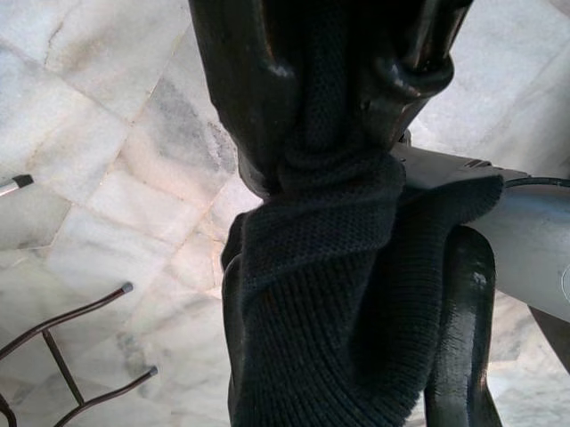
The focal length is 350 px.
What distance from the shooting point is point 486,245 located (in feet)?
0.263

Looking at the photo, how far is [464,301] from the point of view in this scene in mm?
74

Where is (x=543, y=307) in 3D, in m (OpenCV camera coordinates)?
(0.163, 0.053, 0.220)

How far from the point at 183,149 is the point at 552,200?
75.2 cm

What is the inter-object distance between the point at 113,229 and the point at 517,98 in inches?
40.47

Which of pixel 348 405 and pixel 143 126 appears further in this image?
pixel 143 126

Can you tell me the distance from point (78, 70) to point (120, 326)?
76.9cm

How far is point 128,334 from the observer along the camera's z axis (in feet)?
3.774

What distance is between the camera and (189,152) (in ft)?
2.731

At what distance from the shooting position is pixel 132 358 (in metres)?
1.224

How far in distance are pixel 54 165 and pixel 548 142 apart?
3.902 feet

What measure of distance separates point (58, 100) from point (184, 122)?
262 mm

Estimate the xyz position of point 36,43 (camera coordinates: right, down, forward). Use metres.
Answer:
(-0.488, -0.352, 0.685)

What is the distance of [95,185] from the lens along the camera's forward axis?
84.6 centimetres

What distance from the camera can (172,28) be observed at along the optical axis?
696 millimetres

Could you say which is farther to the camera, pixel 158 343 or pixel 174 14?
pixel 158 343

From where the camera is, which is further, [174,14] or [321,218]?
[174,14]

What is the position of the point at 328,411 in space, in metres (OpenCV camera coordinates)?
(0.007, 0.031, 0.057)

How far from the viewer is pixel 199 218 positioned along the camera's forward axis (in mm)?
931

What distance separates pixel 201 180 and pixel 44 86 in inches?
14.70

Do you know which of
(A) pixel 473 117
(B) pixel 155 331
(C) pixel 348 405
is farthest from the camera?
(B) pixel 155 331

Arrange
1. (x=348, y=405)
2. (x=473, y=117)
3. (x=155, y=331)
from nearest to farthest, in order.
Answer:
(x=348, y=405)
(x=473, y=117)
(x=155, y=331)

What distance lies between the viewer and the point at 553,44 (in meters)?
0.739
